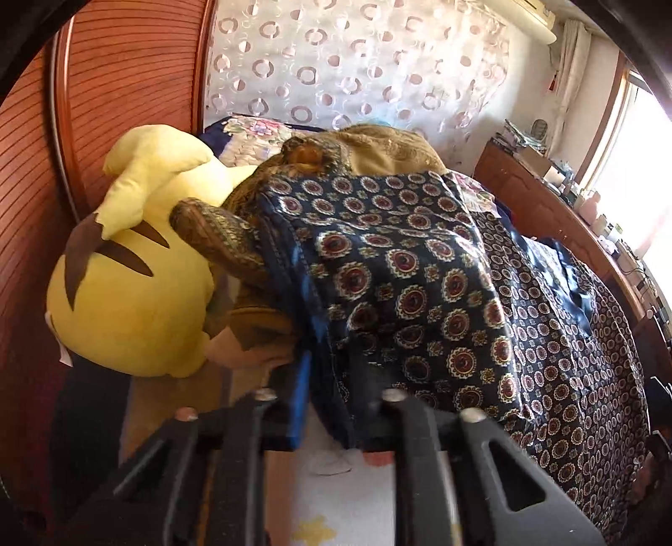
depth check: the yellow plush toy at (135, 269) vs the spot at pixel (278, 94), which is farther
The spot at pixel (278, 94) lies farther out.
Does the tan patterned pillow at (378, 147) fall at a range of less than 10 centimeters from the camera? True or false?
False.
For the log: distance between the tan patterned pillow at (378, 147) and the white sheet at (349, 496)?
27.1 centimeters or so.
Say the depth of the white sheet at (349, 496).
It's 9.2 centimeters away.
